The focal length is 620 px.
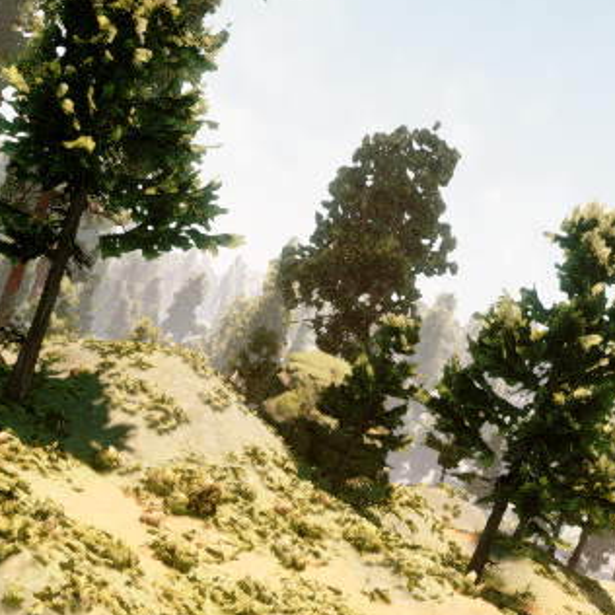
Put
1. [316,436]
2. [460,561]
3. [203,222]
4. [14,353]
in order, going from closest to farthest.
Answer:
1. [203,222]
2. [14,353]
3. [460,561]
4. [316,436]

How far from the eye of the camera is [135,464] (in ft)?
44.0

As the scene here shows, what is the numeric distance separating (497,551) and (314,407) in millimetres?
7977

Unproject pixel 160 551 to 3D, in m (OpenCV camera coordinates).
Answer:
(-2.55, 4.25, 10.20)

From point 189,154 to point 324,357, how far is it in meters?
13.1

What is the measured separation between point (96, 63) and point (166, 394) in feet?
25.8

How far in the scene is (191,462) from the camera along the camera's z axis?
46.8ft

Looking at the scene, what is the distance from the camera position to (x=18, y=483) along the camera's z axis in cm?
1007

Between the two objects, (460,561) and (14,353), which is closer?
(14,353)

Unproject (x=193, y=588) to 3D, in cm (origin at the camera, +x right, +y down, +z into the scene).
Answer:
(-187, 462, 959)

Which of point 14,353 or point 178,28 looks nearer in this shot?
point 178,28

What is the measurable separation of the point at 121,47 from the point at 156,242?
3.85 metres

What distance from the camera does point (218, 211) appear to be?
532 inches

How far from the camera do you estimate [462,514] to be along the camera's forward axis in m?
27.1

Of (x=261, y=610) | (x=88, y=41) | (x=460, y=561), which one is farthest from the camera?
(x=460, y=561)

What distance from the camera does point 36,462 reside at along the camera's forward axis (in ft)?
38.4

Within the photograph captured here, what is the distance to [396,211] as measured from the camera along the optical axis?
136 ft

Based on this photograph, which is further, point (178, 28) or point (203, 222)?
point (203, 222)

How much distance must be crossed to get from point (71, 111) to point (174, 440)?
7.57 meters

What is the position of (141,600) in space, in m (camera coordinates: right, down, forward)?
(-2.33, 4.10, 8.10)

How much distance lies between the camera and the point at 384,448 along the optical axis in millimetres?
19289

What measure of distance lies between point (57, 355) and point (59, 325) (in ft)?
198

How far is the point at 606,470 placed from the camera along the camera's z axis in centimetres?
2396
